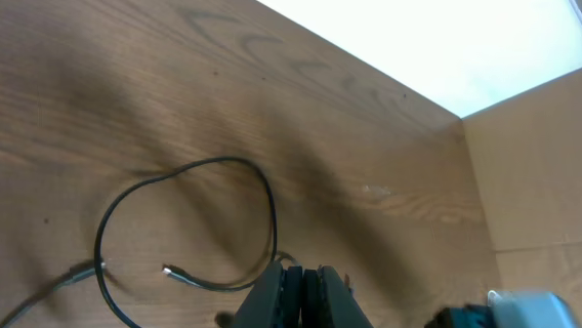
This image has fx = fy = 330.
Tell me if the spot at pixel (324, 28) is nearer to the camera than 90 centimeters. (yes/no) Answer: Yes
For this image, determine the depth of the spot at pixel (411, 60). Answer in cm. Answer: 77 centimeters
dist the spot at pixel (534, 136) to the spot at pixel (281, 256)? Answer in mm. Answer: 819 millimeters
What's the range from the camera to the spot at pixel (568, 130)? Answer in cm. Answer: 82 centimeters
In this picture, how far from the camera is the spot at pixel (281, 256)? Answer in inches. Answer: 18 inches
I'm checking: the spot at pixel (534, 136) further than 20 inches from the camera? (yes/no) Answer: Yes
